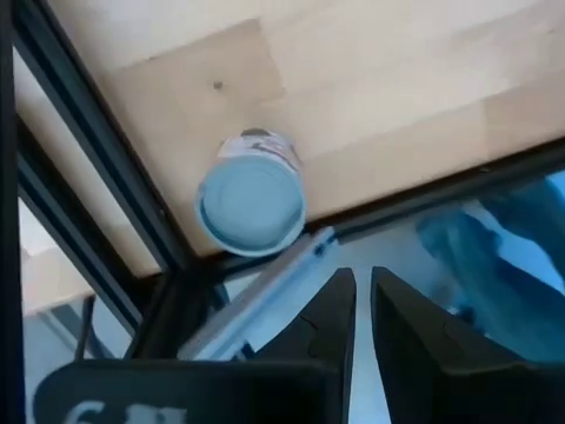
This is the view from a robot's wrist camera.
1. Estimate how far from the lens point 44,117 is. Measure in centimeters.
roughly 24.9cm
2. Estimate how far from the lens point 184,242 is. Measure in centimeters.
roughly 29.9cm
3. Estimate how far from the lens point 218,127 is. Measure in centimeters.
roughly 26.6cm
4. Estimate how far from the lens point 158,293 is. Measure in centimeters.
roughly 26.3cm
5. Estimate how far from the lens point 396,198 is. Measure in centimeters.
roughly 29.5cm
6. Estimate how far from the lens point 287,186 is. Measure in centimeters.
roughly 22.7cm
7. How far into the scene is point 270,21, counting from the camera? Measure in centimeters.
roughly 23.2cm
